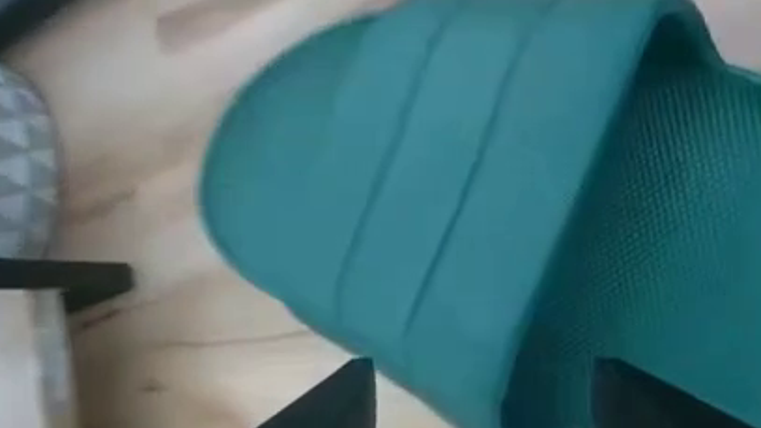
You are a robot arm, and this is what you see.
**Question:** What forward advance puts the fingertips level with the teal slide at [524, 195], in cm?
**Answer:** 2.8

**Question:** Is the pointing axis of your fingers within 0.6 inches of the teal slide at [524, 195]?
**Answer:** No

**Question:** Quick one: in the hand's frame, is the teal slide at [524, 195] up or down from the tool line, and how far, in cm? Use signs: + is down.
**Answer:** -2.7

